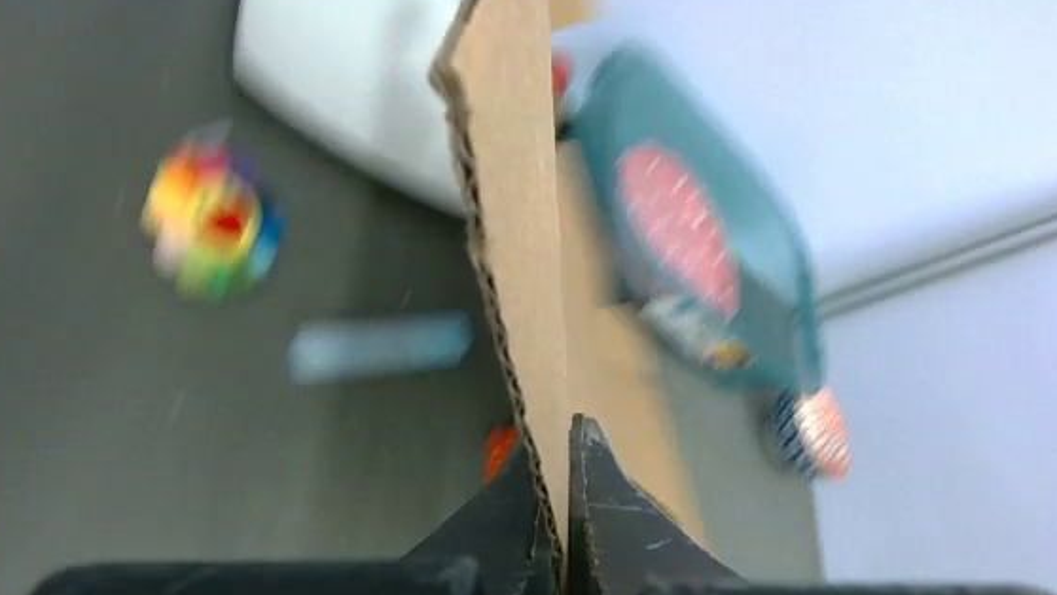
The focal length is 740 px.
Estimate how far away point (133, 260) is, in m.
0.349
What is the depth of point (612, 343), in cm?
63.0
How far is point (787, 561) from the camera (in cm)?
74.3
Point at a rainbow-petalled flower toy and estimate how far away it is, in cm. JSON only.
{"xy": [213, 226], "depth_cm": 36.6}
